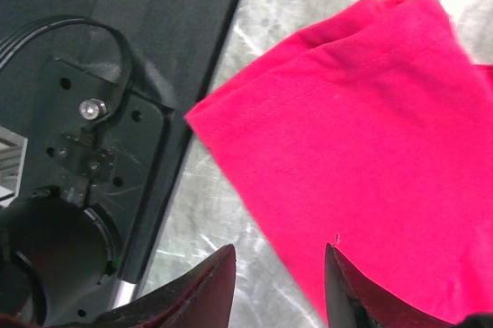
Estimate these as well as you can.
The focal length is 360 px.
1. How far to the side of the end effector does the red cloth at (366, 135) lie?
Right: 45 mm
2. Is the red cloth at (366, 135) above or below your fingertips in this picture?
Above
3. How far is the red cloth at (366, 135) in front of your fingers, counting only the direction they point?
70 mm
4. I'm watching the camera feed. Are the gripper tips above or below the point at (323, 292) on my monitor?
Above
